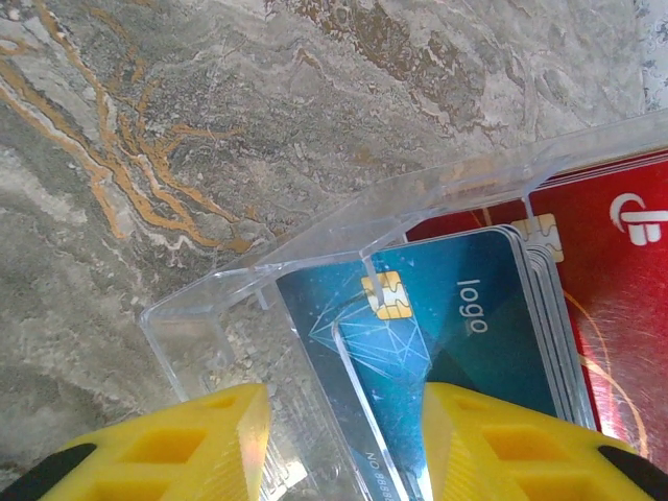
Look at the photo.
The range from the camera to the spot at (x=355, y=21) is 157 mm.
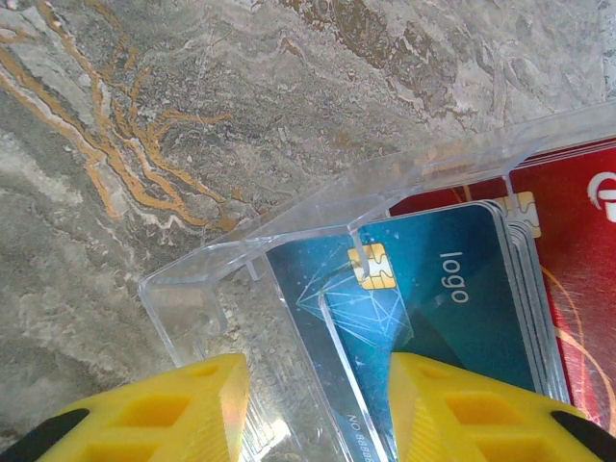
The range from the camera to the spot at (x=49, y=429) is 58 mm.
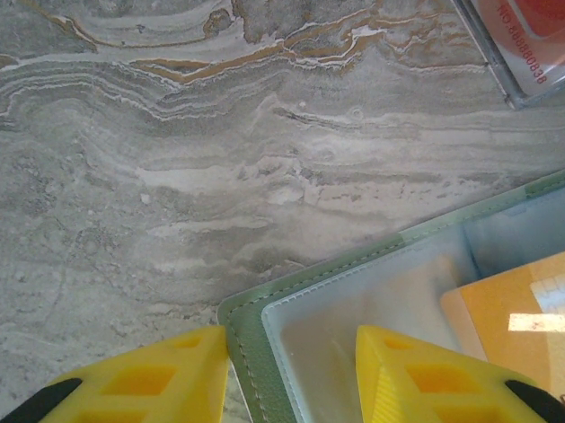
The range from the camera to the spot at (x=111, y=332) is 94 mm.
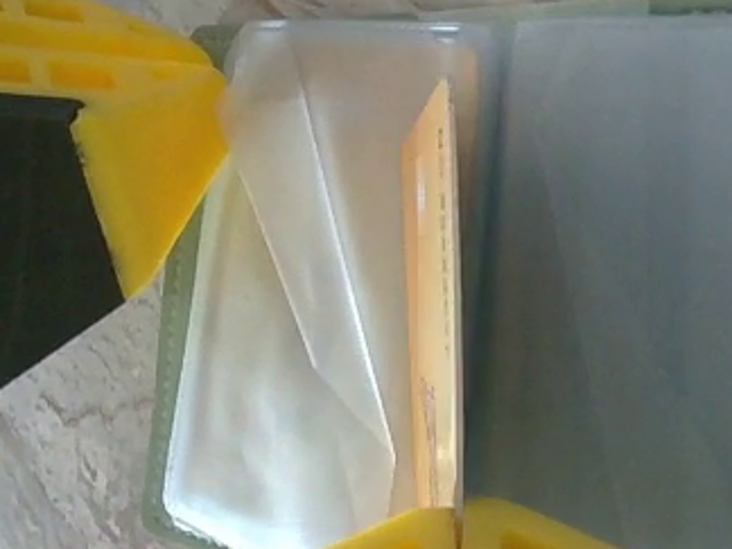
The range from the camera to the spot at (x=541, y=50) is 135 mm.
